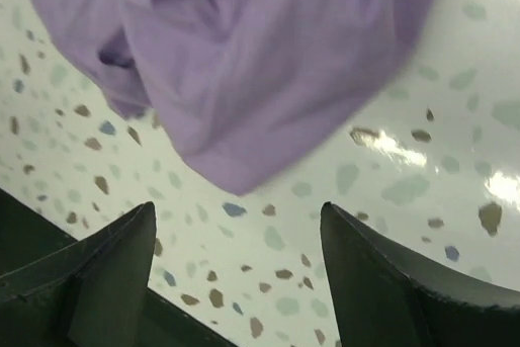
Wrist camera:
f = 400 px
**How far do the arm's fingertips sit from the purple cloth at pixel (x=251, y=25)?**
4.7 in.

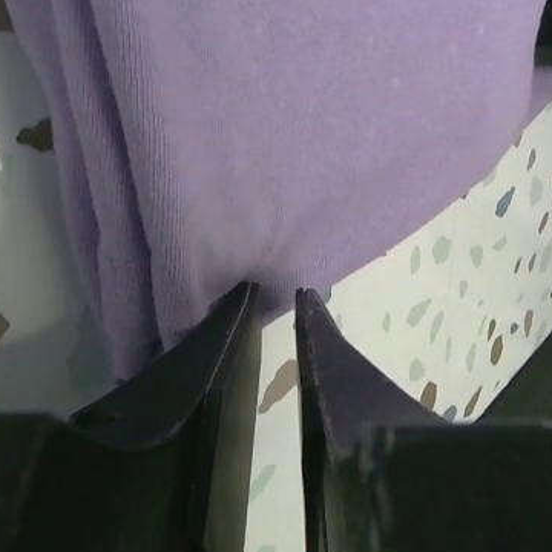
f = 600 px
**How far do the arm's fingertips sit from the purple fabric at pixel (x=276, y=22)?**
2.6 in.

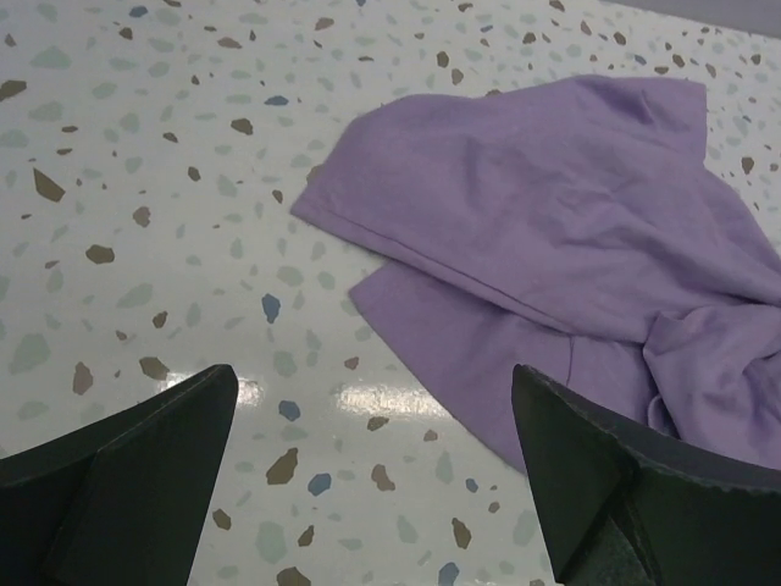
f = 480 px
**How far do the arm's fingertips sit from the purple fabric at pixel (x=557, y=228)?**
10.7 in.

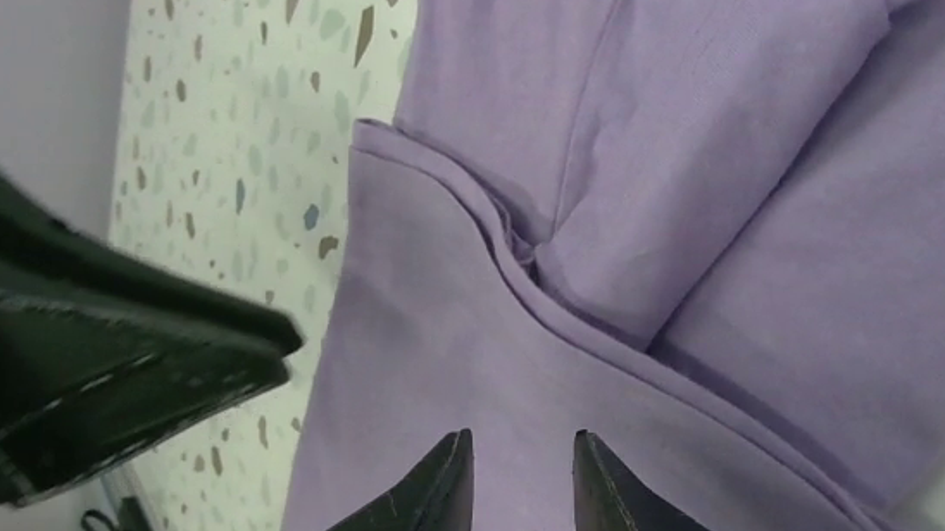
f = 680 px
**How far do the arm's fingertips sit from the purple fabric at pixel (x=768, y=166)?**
3.4 in.

